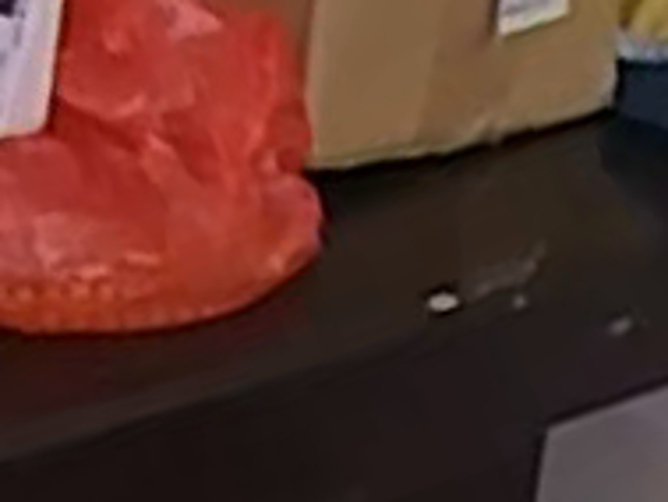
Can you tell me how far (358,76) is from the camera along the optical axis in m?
0.818

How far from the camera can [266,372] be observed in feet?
2.248

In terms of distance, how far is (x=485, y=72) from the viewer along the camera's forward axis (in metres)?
0.873

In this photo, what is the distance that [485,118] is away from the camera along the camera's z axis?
0.884m

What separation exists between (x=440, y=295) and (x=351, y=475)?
6.8 centimetres

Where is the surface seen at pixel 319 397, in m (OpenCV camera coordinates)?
(-0.005, 0.046, 0.713)

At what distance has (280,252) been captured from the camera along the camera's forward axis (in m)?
0.742

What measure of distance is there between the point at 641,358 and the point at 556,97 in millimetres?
129

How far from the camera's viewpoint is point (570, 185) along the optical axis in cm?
91.3

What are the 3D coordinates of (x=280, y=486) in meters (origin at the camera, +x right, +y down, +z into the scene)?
(-0.017, 0.078, 0.742)

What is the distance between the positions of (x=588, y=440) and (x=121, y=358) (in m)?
0.329

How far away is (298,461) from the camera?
2.407 feet

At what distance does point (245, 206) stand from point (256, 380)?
0.241 ft

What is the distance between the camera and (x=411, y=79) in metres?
0.842

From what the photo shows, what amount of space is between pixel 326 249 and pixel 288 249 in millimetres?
19

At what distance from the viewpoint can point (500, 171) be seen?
88.9 centimetres

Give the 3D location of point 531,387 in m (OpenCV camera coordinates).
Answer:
(0.069, 0.047, 0.791)
